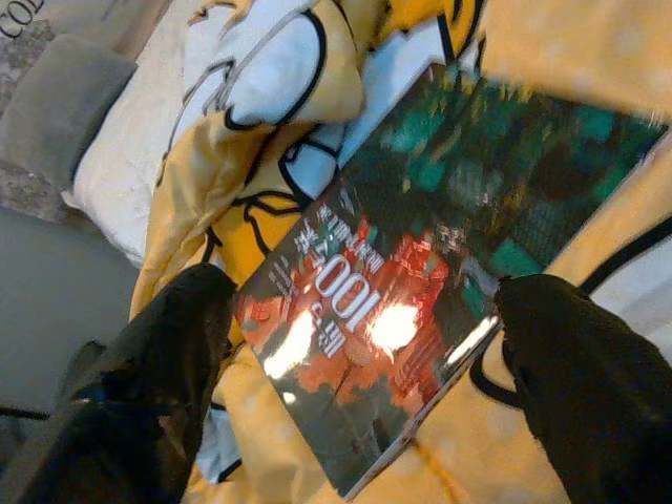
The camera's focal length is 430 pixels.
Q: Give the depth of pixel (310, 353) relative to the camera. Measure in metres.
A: 0.219 m
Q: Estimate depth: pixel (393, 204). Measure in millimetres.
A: 220 mm
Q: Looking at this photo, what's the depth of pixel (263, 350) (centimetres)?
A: 24.1 cm
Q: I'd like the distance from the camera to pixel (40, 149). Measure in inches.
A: 41.3 in
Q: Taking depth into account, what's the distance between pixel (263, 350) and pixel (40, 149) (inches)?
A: 43.4 in
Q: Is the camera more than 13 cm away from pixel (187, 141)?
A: yes
